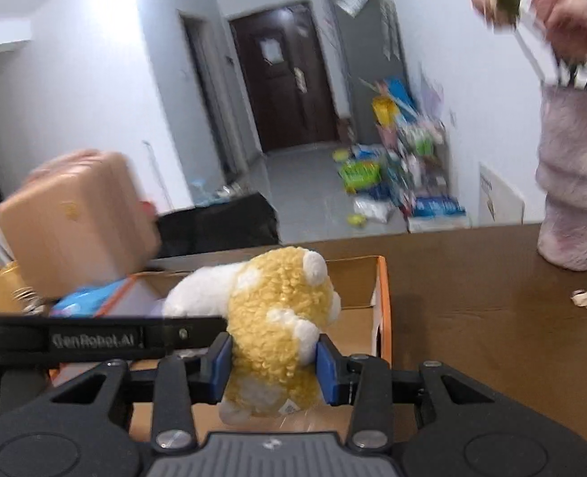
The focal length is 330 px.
Input: Do you think the spot at (x=453, y=220) or the spot at (x=457, y=379) is closer to the camera?
Output: spot at (x=457, y=379)
Input: Assess if the spot at (x=217, y=257) is at a larger distance from the camera than the spot at (x=117, y=265). (Y/N)
Output: Y
Input: Which is farther away in this picture, the spot at (x=344, y=268) or the spot at (x=84, y=88)?
Output: spot at (x=84, y=88)
Input: What distance is the spot at (x=90, y=42) from the camera at? In cm, please. Digits only.
Output: 217.1
Input: Find the real distance, not the image one, between the spot at (x=90, y=42) and the spot at (x=457, y=379). In cm, please. Digits only.
Output: 329.3
Input: Please give distance of the spot at (x=117, y=265) from the spot at (x=84, y=88). In cm, please. Digits only.
Output: 286.5
